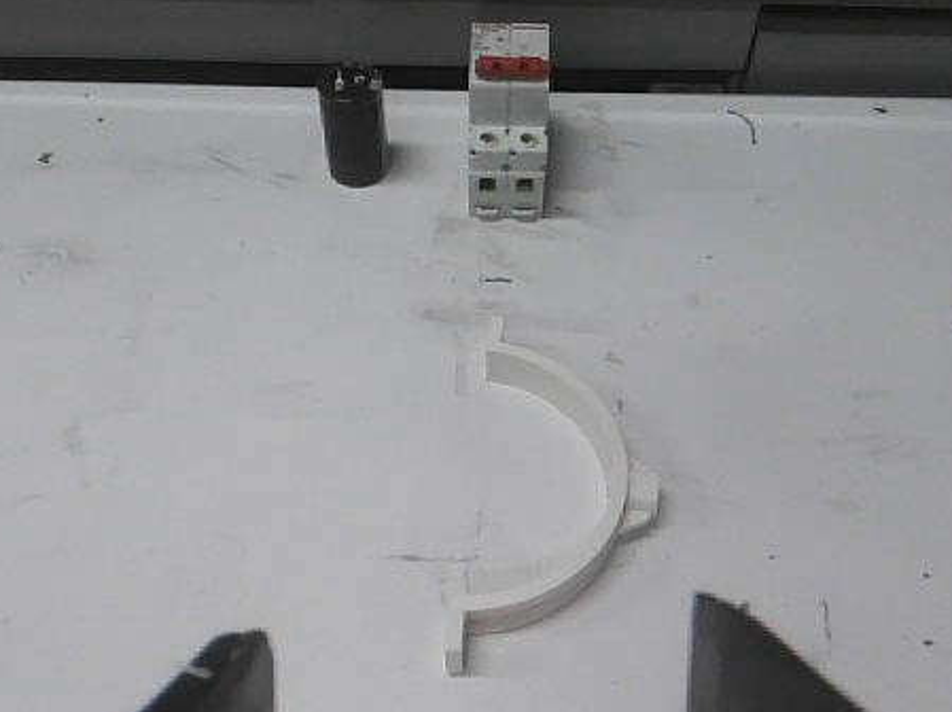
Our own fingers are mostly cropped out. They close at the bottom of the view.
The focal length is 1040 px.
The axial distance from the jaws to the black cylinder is 16 inches.
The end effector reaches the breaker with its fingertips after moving 0 inches to the right, 2 inches up and 15 inches forward.
